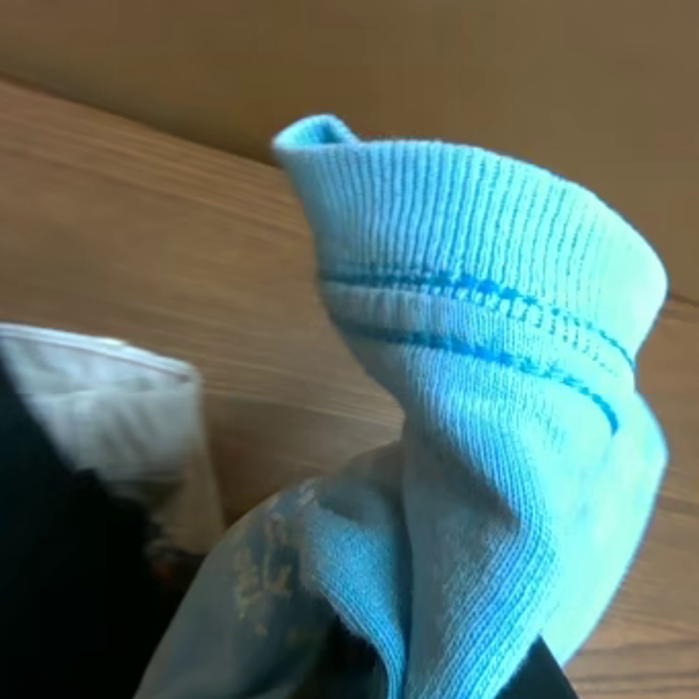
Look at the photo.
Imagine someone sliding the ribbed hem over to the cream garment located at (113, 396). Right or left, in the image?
left

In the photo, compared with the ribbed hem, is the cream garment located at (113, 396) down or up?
down

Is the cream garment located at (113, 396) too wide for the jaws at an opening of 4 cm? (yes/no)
yes

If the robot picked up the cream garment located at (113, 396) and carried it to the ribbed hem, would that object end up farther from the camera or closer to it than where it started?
closer

